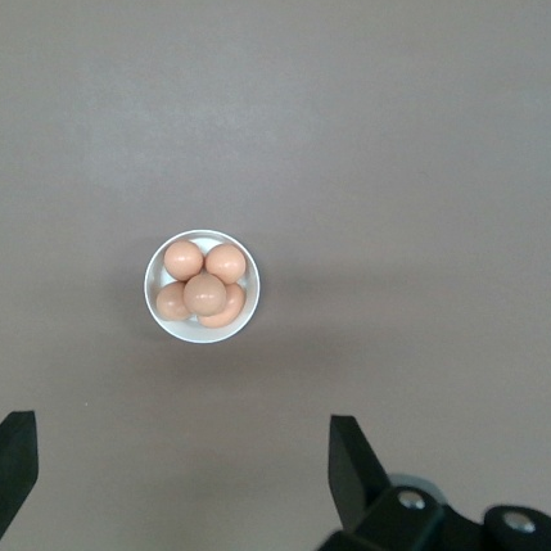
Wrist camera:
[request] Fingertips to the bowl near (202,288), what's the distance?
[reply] About 33.6 cm
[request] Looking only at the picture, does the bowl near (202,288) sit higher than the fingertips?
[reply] Yes
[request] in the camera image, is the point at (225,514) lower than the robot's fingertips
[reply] Yes
